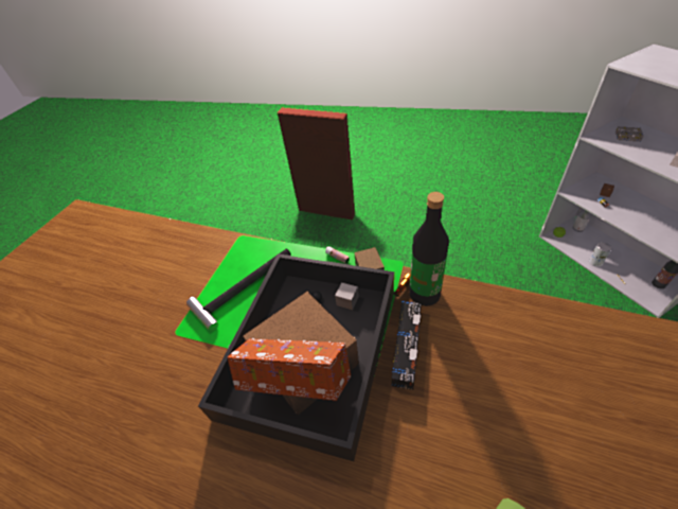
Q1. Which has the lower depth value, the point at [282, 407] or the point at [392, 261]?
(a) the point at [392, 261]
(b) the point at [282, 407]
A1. b

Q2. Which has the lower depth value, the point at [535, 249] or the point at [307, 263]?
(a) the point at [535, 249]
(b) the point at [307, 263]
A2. b

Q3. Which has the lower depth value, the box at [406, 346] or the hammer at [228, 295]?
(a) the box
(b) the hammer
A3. a

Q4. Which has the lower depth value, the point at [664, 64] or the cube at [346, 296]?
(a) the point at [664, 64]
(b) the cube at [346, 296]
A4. b

